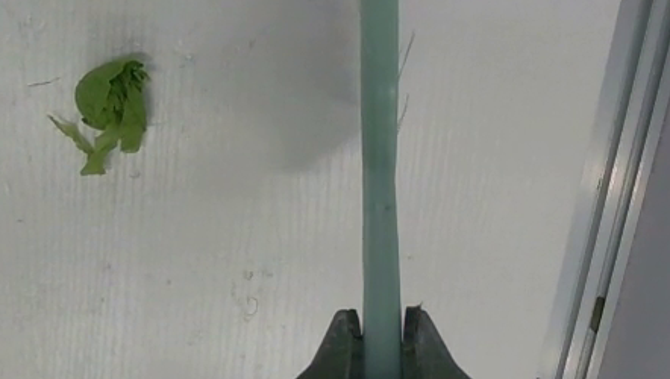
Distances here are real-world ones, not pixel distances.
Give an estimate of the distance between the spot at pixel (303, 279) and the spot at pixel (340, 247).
approx. 2.6 cm
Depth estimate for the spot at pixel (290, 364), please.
approx. 36.6 cm
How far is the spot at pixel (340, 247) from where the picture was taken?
approx. 35.6 cm
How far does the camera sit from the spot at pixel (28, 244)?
approx. 32.9 cm
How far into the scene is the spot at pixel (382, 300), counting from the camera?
approx. 11.8 cm
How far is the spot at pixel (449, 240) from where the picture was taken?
approx. 36.6 cm
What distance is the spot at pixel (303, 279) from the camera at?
approx. 35.7 cm
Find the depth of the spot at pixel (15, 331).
approx. 33.7 cm
